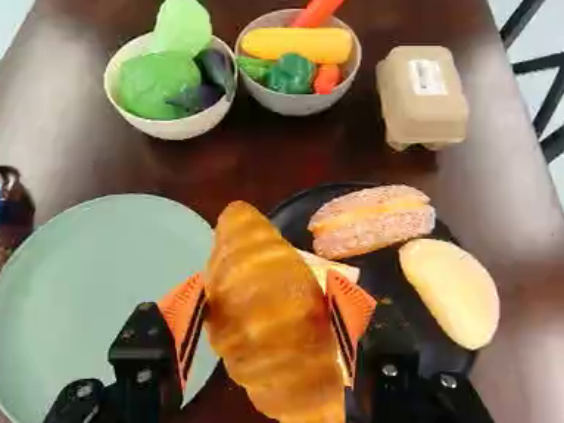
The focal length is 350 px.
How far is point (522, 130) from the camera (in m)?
0.477
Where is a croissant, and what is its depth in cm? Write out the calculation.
Location: (268, 323)
Edges: (212, 343), (326, 311)
Apparent size = √((326 - 212)² + (343 - 311)²) = 118 px
Physical size ≈ 6.1 cm
Depth = focal length · physical size / apparent size = 350 · 6.1 / 118 = 18.1 cm
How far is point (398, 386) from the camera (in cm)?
11.9
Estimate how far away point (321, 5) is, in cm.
46.6
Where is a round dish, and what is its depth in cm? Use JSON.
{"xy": [292, 105], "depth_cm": 44.6}
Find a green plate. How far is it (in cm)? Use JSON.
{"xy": [105, 257], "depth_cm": 39.4}
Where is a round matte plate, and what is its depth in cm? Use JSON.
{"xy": [393, 286], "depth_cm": 38.0}
